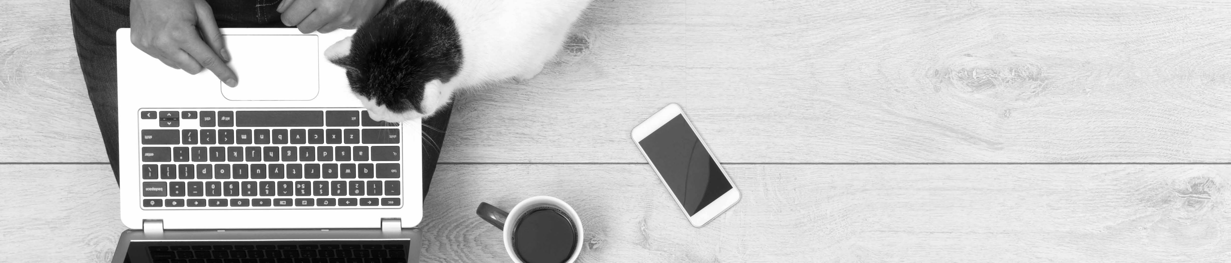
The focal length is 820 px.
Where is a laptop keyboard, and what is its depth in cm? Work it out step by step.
Pixel: (269, 160)
Endpoints: (141, 157), (399, 162)
Size in the image = sqrt((399 - 141)^2 + (162 - 157)^2) = 258 px
Real size ≈ 27.2 cm
Distance = focal length * real size / size in the image = 820 * 27.2 / 258 = 86.4 cm
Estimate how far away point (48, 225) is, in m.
0.960
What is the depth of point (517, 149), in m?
0.978
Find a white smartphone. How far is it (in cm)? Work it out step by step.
Pixel: (686, 165)
Endpoints: (651, 116), (719, 214)
Size in the image = sqrt((719 - 651)^2 + (214 - 116)^2) = 119 px
Real size ≈ 14.3 cm
Distance = focal length * real size / size in the image = 820 * 14.3 / 119 = 98.5 cm
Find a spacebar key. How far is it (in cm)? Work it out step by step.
Pixel: (280, 118)
Endpoints: (235, 118), (324, 118)
Size in the image = 324 - 235 = 89 px
Real size ≈ 9.2 cm
Distance = focal length * real size / size in the image = 820 * 9.2 / 89 = 84.8 cm
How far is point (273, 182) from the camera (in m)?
0.865
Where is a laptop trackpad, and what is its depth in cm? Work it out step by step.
Pixel: (272, 68)
Endpoints: (230, 67), (317, 67)
Size in the image = 317 - 230 = 87 px
Real size ≈ 9.0 cm
Distance = focal length * real size / size in the image = 820 * 9.0 / 87 = 84.8 cm
